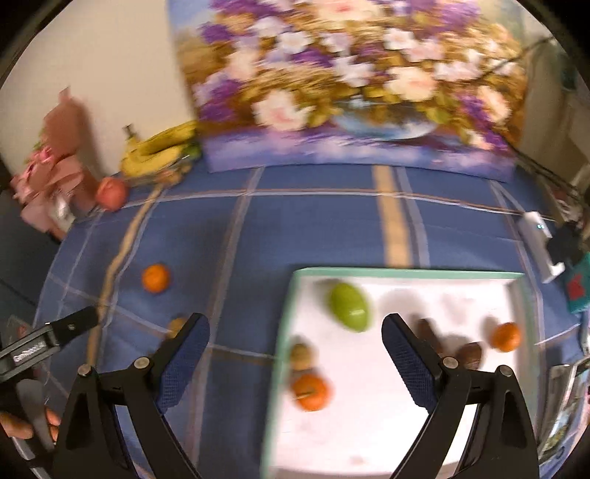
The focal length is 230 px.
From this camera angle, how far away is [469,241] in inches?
9.36

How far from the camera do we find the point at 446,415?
41 mm

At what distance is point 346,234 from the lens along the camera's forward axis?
27.2 cm

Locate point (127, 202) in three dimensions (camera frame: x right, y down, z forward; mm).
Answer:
(-388, -116, 415)

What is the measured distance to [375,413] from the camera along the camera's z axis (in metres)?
0.167

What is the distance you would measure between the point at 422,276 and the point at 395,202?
12.2cm

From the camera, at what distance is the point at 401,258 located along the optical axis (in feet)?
0.794

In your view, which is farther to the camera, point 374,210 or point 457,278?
point 374,210

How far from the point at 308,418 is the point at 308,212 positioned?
247 millimetres

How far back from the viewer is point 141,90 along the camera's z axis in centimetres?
31.1

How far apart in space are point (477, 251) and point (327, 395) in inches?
10.08

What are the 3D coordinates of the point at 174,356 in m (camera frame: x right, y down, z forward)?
(-0.045, 0.039, 0.070)

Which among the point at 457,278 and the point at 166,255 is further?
the point at 166,255

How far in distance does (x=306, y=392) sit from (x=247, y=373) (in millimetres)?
75

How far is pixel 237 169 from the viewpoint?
38.4 cm

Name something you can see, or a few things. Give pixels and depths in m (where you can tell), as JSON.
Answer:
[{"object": "tan fruit", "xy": [302, 356], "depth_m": 0.192}, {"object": "flower painting", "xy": [347, 85], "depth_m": 0.251}, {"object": "white tray", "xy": [406, 273], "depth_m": 0.212}, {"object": "green fruit", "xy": [349, 307], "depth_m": 0.198}, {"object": "white power strip", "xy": [540, 240]}]

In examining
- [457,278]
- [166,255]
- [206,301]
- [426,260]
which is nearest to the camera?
[457,278]

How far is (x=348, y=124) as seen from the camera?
29.6 centimetres
